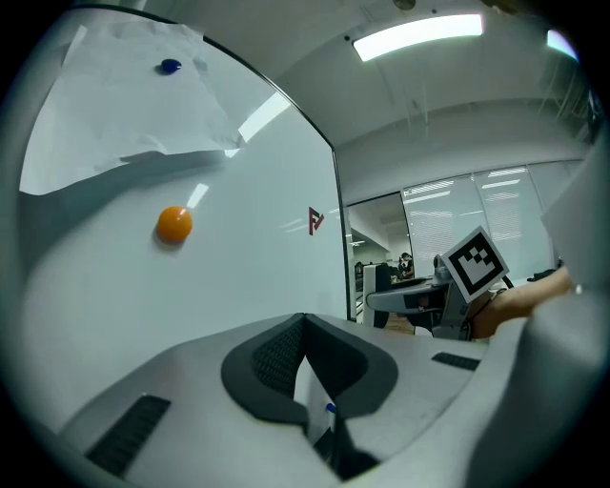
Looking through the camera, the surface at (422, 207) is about 1729 millimetres away.
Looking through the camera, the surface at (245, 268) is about 154 millimetres away.
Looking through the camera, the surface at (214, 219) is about 133 millimetres away.
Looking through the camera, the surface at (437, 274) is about 159 millimetres away.
